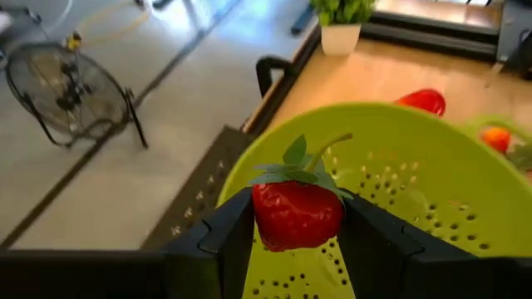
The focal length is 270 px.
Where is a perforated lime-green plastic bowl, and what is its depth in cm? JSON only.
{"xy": [420, 169], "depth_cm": 16.5}
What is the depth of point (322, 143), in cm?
17.2
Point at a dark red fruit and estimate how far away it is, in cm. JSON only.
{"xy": [298, 208], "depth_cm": 8.7}
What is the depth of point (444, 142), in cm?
15.1
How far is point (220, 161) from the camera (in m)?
0.24
